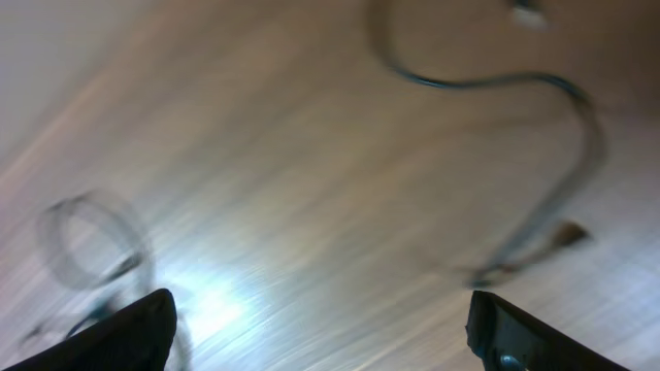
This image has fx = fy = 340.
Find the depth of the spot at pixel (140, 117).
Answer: 0.435 meters
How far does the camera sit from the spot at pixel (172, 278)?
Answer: 0.413 meters
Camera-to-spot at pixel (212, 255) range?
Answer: 0.399 meters
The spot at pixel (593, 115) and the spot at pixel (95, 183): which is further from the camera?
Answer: the spot at pixel (95, 183)
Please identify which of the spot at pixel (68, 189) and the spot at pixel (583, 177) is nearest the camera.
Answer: the spot at pixel (583, 177)
